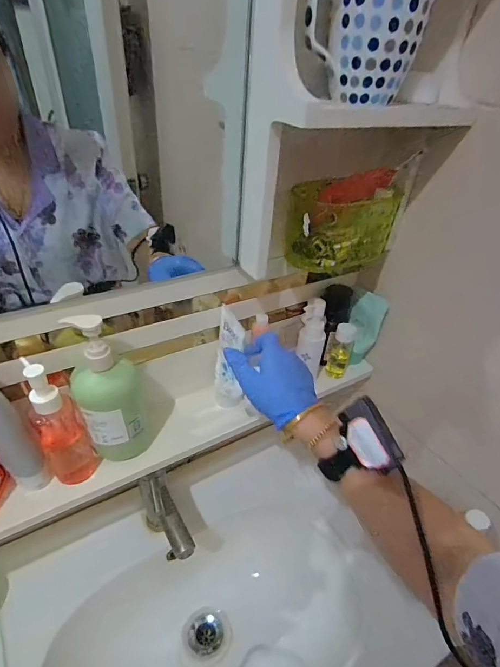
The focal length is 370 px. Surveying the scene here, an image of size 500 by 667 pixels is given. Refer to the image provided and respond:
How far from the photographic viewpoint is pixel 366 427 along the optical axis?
1.070 ft

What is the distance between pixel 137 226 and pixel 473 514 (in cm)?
81.4

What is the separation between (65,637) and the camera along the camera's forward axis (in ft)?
1.547

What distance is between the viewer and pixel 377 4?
33.4 cm

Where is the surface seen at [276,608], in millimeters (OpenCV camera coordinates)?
(47, 485, 584)

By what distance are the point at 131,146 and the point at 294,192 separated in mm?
1005

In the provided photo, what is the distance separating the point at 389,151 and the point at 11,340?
47.1 cm

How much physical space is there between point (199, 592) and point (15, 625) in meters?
0.274

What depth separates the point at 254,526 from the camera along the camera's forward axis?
64.4 cm

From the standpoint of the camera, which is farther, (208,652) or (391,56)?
(208,652)

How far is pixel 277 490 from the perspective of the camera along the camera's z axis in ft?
2.151

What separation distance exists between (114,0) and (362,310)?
42.37 inches

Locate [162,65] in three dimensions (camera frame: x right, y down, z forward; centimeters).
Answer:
(-24.0, -72.1, 110.7)

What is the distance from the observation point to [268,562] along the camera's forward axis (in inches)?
24.36

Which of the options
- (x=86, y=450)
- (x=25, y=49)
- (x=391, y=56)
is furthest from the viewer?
(x=25, y=49)

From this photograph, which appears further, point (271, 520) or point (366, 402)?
point (271, 520)

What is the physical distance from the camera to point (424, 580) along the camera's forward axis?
0.978ft

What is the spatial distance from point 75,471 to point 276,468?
1.193 ft

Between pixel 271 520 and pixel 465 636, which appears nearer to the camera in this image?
pixel 465 636

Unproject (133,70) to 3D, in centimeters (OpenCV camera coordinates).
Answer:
(-33.6, -74.8, 116.8)

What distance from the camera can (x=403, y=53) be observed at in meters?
0.354

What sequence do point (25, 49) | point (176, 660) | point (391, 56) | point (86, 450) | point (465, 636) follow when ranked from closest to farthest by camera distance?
1. point (465, 636)
2. point (391, 56)
3. point (86, 450)
4. point (176, 660)
5. point (25, 49)

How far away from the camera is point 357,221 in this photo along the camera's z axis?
1.587ft
